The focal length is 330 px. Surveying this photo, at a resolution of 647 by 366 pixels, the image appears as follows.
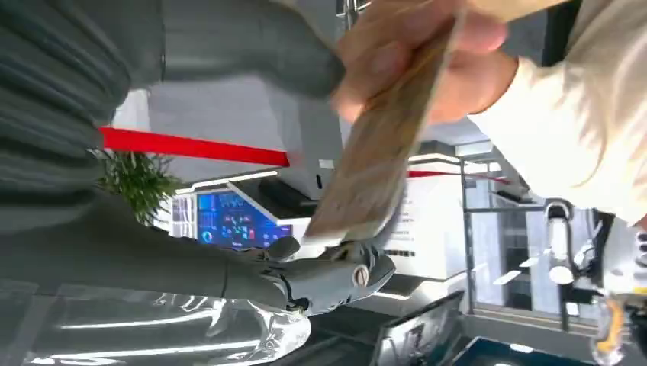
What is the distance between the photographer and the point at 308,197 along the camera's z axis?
1.060m

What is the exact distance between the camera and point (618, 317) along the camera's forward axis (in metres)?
1.333

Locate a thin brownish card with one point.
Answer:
(382, 146)
